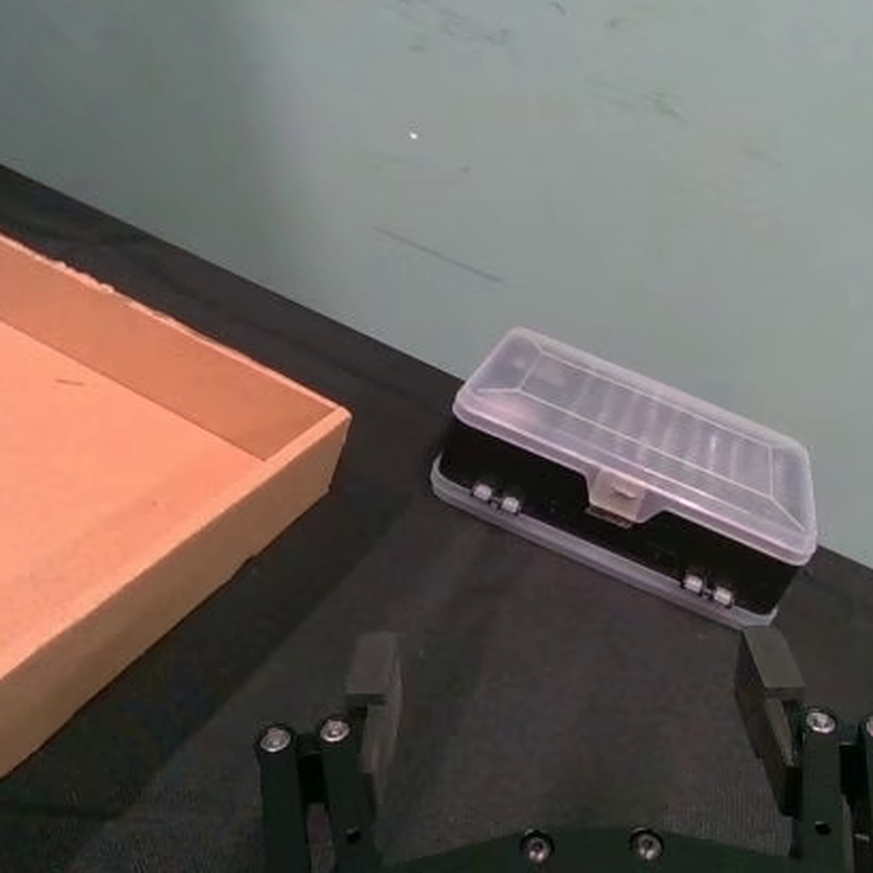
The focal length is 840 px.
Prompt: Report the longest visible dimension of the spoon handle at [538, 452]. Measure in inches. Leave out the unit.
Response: Spoon handle not visible

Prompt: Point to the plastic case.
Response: [637, 477]

